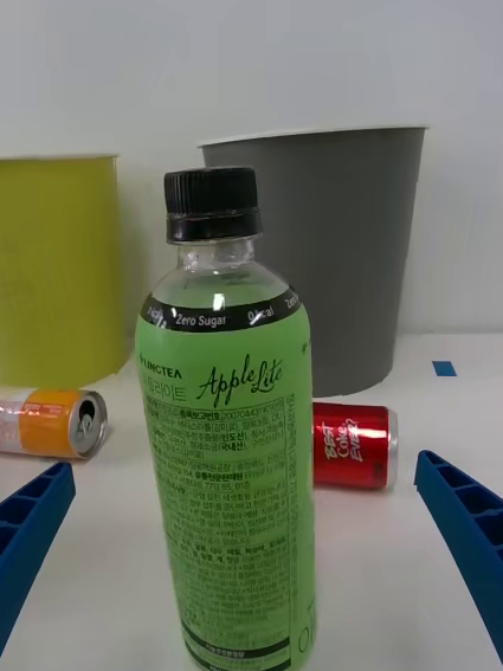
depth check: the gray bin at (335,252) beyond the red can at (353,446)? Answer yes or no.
yes
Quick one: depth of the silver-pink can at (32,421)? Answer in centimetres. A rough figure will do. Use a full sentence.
The silver-pink can at (32,421) sits 35cm from the camera.
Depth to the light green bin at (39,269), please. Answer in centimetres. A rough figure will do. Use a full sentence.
Relative to the camera, the light green bin at (39,269) sits at a depth of 42cm.
